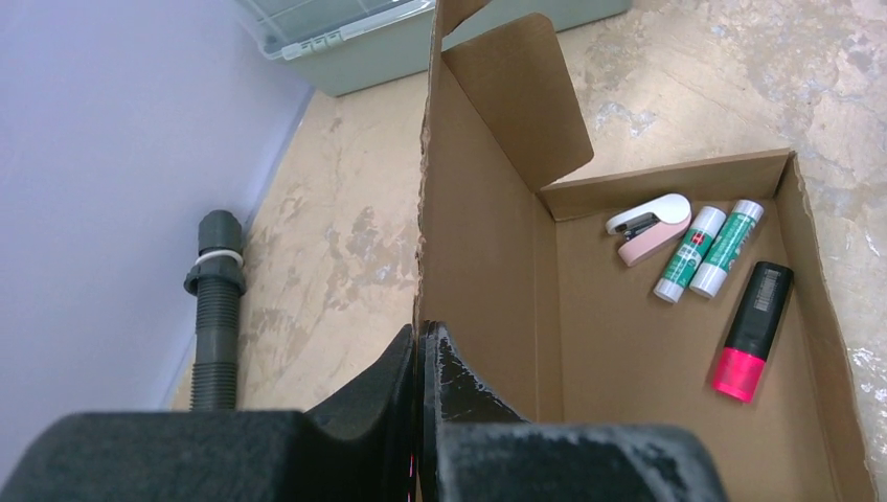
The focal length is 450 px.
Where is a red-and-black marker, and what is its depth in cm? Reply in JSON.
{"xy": [762, 303], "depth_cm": 32.5}
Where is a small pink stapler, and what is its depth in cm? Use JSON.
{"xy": [654, 224], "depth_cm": 37.3}
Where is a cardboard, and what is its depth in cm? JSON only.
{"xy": [592, 355], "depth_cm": 37.6}
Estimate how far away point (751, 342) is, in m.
0.319
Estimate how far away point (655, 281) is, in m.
0.374
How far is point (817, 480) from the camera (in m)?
0.296
